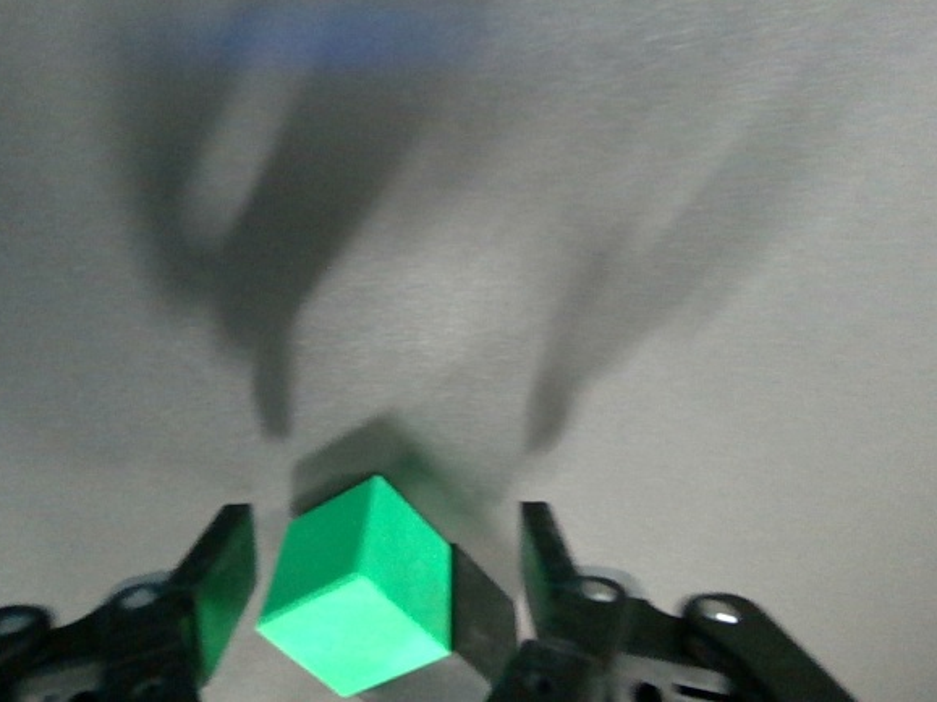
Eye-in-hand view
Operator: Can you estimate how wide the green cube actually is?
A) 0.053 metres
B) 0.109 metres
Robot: A
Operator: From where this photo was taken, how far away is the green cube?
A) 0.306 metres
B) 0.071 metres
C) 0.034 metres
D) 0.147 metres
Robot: D
